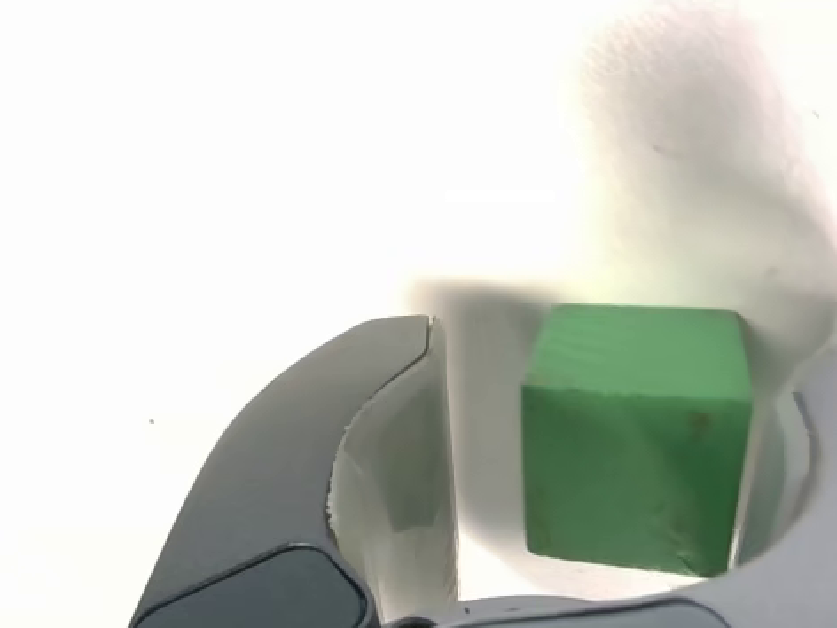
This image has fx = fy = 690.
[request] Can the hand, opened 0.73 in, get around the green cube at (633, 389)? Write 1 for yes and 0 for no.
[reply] 0
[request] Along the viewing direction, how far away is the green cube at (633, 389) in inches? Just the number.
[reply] 4.6
